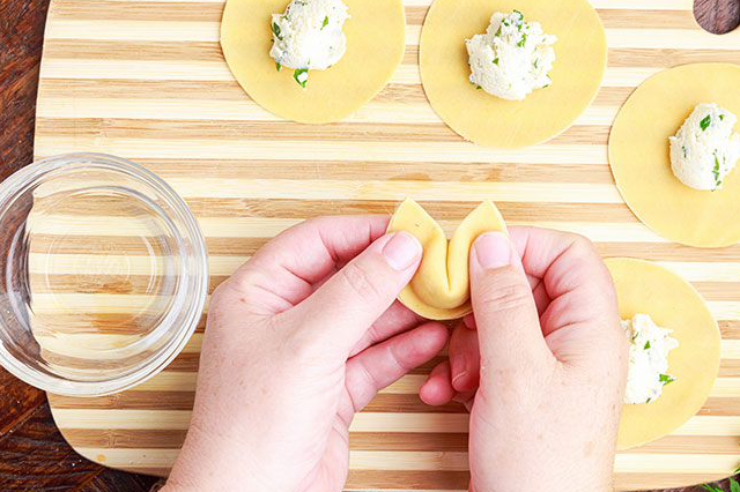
In the real world, how long is the folded pasta dough at (442,259)?
Answer:
4.5 cm
So how far away from us is the ricotta cheese filling at (309,34) in this picture?
Answer:
35.8 cm
Which is nearer to the camera, would you say: the yellow pasta dough at (681,359) or the folded pasta dough at (442,259)?
Answer:
the folded pasta dough
